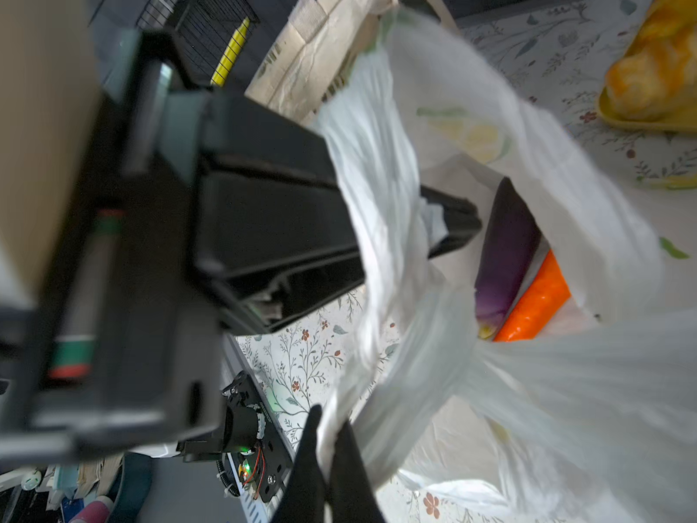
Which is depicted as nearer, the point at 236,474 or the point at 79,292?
the point at 79,292

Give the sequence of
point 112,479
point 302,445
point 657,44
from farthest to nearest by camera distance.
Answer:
1. point 112,479
2. point 657,44
3. point 302,445

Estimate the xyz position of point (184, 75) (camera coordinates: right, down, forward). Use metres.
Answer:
(-0.050, -0.053, 0.085)

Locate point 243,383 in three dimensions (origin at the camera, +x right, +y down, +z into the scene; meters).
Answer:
(-0.203, 0.219, 0.555)

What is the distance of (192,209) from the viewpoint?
0.192 feet

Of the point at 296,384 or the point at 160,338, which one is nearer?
the point at 160,338

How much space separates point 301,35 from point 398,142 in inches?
15.43

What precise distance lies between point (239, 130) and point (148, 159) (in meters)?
0.020

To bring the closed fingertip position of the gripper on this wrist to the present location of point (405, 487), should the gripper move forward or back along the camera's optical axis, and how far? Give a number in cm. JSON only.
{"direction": "forward", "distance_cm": 23.1}

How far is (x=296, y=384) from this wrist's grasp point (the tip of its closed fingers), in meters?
0.415

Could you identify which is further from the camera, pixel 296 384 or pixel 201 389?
pixel 296 384

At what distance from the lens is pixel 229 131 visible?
65 mm

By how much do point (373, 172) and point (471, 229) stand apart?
0.110 feet

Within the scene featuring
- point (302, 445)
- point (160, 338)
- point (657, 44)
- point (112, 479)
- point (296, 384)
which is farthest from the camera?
point (112, 479)

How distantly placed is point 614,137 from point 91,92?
0.431 meters

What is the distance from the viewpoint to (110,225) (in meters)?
0.055

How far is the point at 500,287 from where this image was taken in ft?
1.021

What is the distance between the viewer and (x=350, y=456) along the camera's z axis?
71mm

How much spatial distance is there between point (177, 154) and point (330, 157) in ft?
0.116

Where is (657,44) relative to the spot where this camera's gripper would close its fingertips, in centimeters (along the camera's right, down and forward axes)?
(28.6, -23.2, 18.6)

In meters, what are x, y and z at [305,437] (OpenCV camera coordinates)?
(-0.012, 0.043, 0.078)

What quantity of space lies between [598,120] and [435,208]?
380 millimetres

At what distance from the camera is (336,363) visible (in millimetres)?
443

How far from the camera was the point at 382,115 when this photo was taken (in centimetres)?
7.6

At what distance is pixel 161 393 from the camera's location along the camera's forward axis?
1.85 inches

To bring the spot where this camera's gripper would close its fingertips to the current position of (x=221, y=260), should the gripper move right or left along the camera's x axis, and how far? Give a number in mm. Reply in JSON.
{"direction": "left", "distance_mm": 17}

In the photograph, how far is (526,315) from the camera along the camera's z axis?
0.297 m
